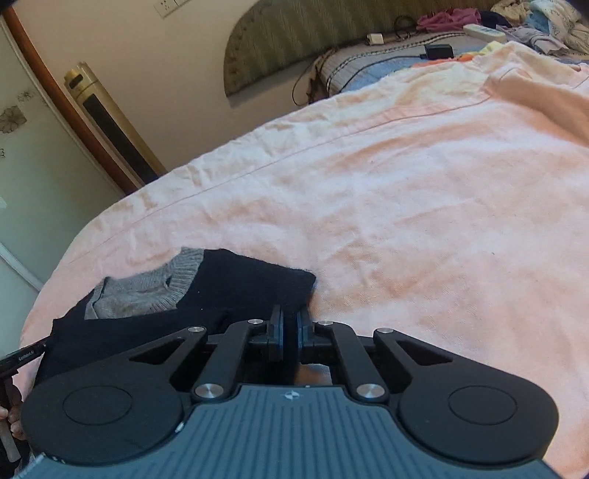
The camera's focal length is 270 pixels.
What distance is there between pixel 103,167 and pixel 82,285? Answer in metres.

1.168

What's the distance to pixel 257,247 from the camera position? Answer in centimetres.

21.9

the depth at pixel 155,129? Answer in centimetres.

110.5

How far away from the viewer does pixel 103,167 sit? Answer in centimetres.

118.8

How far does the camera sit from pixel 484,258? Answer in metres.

0.122

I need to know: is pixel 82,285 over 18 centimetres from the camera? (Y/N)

Y

